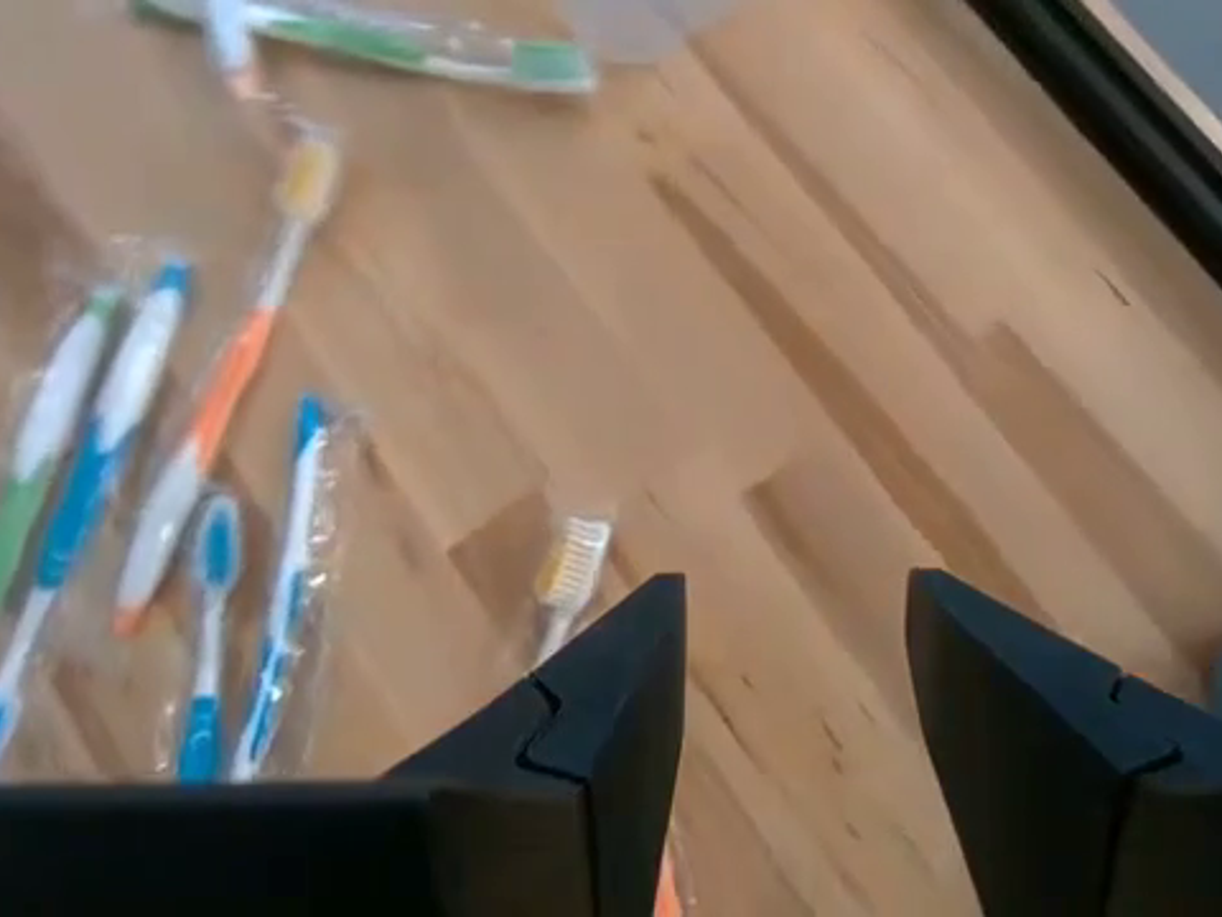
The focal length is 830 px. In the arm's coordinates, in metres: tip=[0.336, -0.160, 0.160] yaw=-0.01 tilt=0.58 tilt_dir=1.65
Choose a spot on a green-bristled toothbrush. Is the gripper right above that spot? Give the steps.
Green-bristled toothbrush: at (456, 52)
Where the gripper would land: (792, 624)
Gap right in the image ≈ -0.122 m
Gap up in the image ≈ 0.209 m
Image right, in the arm's axes = (cos(yaw), sin(yaw)) = (cos(-0.01), sin(-0.01)) = (1.000, -0.010)
Image up, in the arm's axes = (-sin(yaw), cos(yaw)) = (0.010, 1.000)
Move = gap right × image right + gap up × image up = -0.122 × (1.000, -0.010) + 0.209 × (0.010, 1.000) = (-0.120, 0.210) m
Target = tip + move = (0.336, -0.160) + (-0.120, 0.210) = (0.216, 0.050) m
Distance to move = √((-0.120)² + 0.210²) = 0.242 m
Lined up (within 0.02 m)? 0.242 ≥ 0.02, so no
